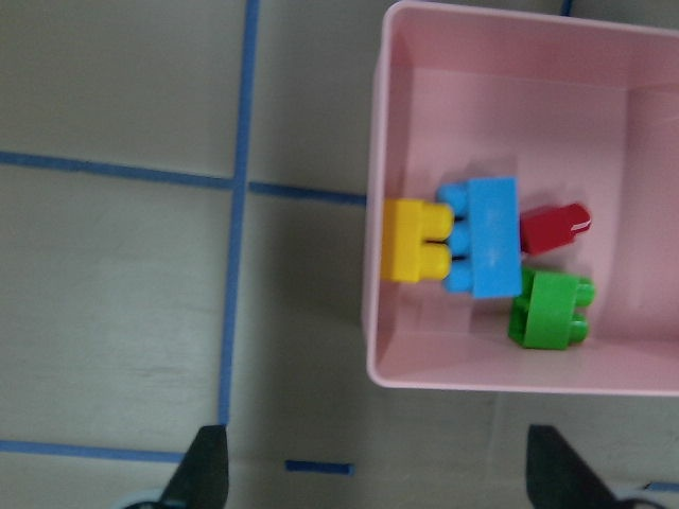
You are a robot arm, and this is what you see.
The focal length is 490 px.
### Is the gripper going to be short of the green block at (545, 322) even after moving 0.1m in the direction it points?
Yes.

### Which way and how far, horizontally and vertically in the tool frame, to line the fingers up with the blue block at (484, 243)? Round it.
Right 0.10m, then up 0.04m.

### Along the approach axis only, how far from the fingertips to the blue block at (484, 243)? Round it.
0.24m.

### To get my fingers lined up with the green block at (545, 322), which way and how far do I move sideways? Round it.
Right 0.15m.

